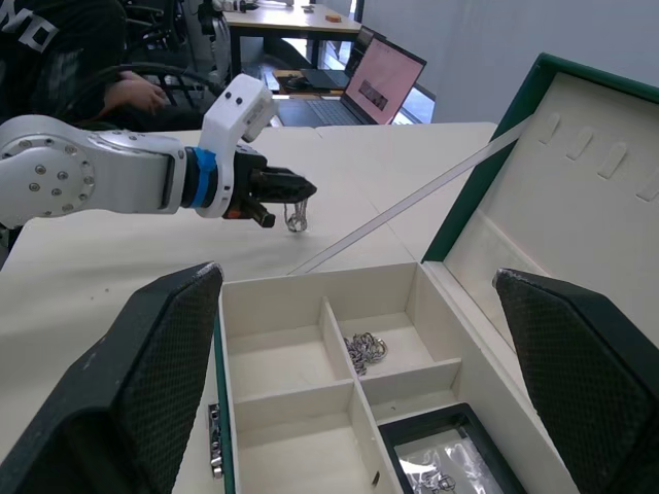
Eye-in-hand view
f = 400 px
Checking: how far is pixel x=590, y=365 from my camera right now?
68 mm
I want to know how far pixel x=541, y=62 is from the camera.
260 mm
Pixel x=363, y=432 vs pixel x=458, y=213: is the first one nearer the camera?
Yes
Which sits closer to the camera, pixel x=257, y=310 or pixel x=203, y=480, in this frame?
Pixel x=203, y=480
Checking: how far is pixel x=483, y=202 from my camera right now?
305 mm
